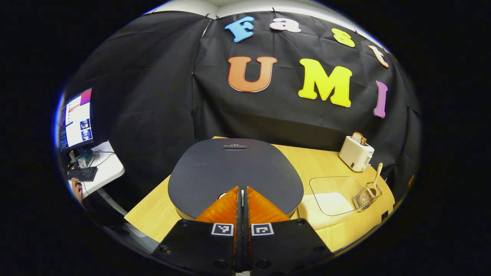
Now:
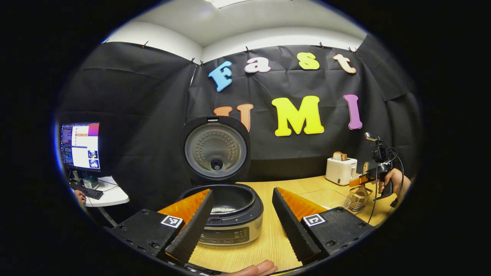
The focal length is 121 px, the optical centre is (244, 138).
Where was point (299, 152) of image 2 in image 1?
[320, 121]
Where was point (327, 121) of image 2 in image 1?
[355, 98]
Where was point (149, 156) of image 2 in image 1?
[149, 112]
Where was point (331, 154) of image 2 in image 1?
[351, 133]
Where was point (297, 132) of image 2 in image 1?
[323, 98]
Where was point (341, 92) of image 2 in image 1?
[373, 76]
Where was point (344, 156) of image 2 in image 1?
[364, 140]
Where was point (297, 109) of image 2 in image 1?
[328, 75]
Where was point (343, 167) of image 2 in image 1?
[361, 153]
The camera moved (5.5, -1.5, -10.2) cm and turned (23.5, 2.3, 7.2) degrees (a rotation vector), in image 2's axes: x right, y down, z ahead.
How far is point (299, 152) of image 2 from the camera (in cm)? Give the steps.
Same point in image 1: (320, 121)
Lens distortion: too large to triangulate
Estimated depth ≈ 72.1 cm
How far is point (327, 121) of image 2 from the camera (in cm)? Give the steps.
Same point in image 1: (355, 98)
Lens distortion: too large to triangulate
Estimated depth ≈ 65.3 cm
